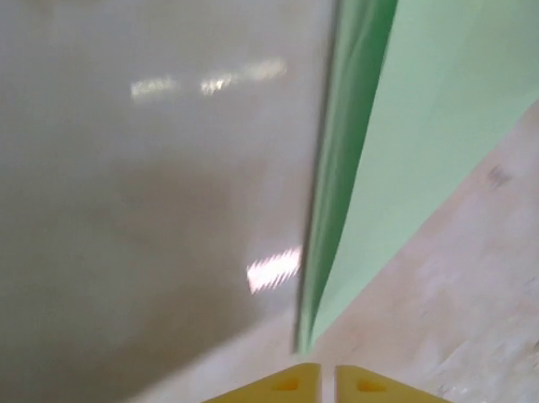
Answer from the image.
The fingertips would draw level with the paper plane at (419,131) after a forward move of 52 millimeters.
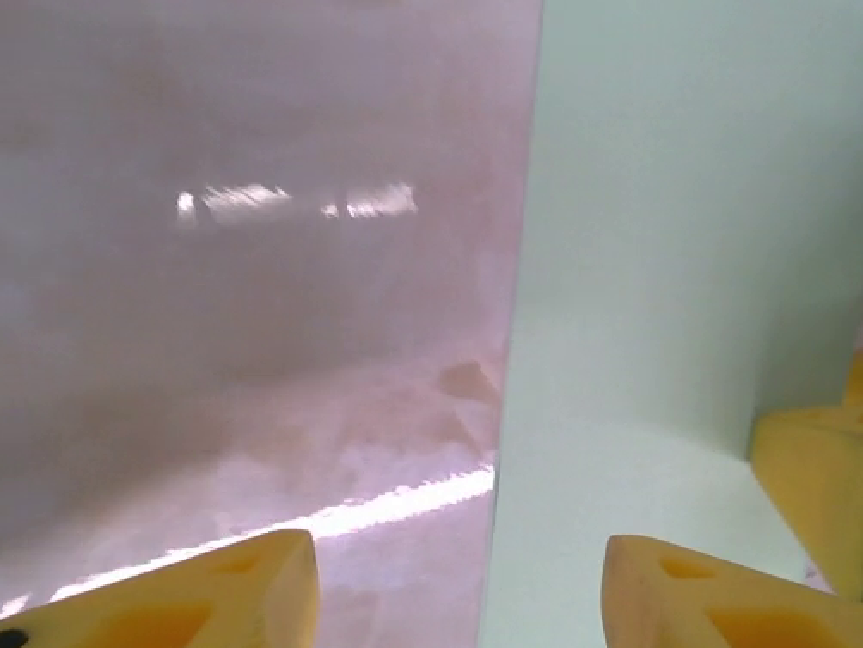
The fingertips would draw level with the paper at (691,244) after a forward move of 77 millimeters.
